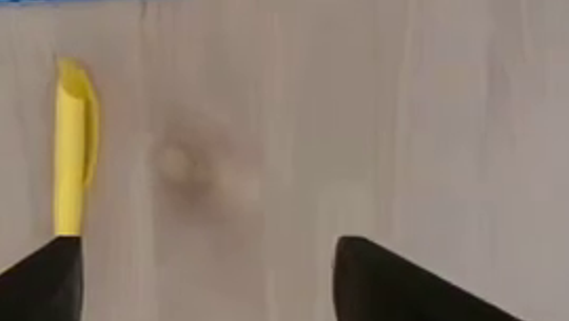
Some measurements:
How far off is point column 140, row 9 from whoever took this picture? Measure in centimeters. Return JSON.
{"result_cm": 25.2}

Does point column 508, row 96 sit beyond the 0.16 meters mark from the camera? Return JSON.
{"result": true}

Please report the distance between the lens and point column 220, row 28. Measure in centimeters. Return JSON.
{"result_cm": 26.1}

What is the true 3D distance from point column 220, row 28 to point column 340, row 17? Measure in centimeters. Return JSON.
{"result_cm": 4.7}

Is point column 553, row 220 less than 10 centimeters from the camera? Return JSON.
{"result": false}

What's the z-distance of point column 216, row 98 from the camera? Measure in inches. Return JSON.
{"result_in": 10.5}

